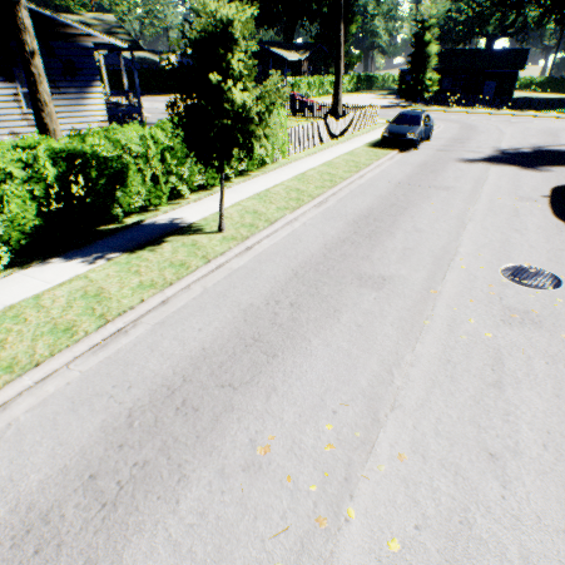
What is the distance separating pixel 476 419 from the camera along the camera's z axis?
4856 millimetres

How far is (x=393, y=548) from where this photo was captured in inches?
140

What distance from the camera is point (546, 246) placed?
31.5 ft

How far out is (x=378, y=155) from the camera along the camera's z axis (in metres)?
18.7

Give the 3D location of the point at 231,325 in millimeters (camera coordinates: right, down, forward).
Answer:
(-845, 712, 6716)

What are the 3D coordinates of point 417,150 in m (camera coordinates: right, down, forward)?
(6.99, -6.76, 20.48)

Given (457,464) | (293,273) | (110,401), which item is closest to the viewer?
(457,464)

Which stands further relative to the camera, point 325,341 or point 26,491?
point 325,341

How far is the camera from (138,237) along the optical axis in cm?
987

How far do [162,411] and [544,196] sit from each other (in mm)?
14051

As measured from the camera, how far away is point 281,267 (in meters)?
8.63

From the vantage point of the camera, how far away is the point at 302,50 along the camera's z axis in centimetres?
6150

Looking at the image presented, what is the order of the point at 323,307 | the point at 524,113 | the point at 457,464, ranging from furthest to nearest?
1. the point at 524,113
2. the point at 323,307
3. the point at 457,464

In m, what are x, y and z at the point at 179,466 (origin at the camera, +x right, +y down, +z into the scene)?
(-1.10, 1.99, 4.34)

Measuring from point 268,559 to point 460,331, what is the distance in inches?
180

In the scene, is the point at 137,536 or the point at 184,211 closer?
the point at 137,536

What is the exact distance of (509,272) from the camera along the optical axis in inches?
329

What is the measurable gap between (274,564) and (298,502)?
60cm

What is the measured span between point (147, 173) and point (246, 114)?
3961 mm

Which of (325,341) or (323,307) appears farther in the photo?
(323,307)

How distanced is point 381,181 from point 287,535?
13510mm

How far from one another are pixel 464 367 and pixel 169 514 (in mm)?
4261

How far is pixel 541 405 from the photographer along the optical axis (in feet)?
16.5
